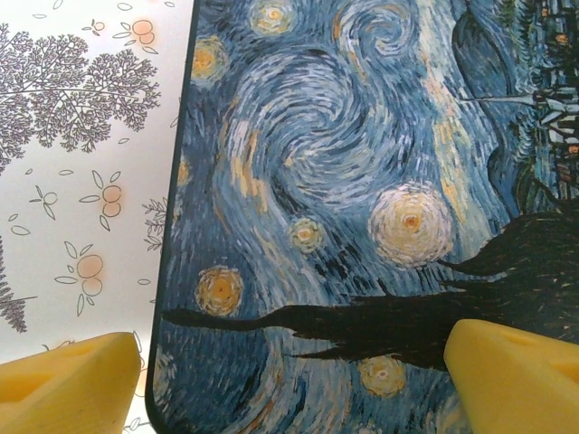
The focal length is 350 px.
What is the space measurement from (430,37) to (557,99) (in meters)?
0.041

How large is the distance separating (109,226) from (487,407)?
0.170 metres

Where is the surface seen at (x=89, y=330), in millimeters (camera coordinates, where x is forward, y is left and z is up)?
(165, 96, -53)

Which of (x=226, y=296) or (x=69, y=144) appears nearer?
(x=226, y=296)

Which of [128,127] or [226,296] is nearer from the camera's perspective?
[226,296]

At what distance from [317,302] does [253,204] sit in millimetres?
31

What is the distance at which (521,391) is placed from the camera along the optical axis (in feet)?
0.229

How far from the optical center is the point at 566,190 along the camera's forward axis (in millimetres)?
96

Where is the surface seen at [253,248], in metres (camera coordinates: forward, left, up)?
(0.094, 0.010, -0.008)

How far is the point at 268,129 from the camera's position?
100 mm

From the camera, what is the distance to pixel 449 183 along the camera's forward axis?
0.096m

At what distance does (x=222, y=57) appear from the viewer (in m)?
0.105

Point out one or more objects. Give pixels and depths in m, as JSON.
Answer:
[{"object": "table", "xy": [82, 136], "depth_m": 0.184}]

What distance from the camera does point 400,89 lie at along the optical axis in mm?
101

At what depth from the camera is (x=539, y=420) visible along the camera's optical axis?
6.5 centimetres

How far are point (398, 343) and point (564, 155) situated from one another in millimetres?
71

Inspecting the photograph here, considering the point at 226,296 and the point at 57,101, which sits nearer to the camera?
the point at 226,296

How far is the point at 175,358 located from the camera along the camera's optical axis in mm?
90
